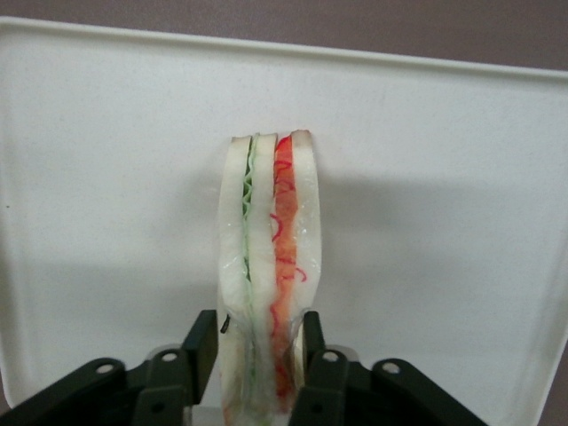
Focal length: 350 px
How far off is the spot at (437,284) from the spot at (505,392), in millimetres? Approx. 107 mm.
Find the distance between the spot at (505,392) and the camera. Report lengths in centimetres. Approx. 25 cm.
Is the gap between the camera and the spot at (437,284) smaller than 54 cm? Yes.
